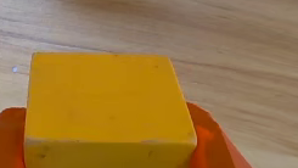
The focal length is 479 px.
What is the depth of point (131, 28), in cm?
22.3
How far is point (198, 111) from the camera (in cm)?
12.8
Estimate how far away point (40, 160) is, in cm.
11.4
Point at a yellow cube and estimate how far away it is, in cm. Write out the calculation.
Location: (107, 134)
Opposite edges: (24, 146), (196, 146)
Apparent span = 196 - 24 = 172 px
True span ≈ 4.0 cm
Distance = focal length × true span / apparent span = 479 × 4.0 / 172 = 11.1 cm
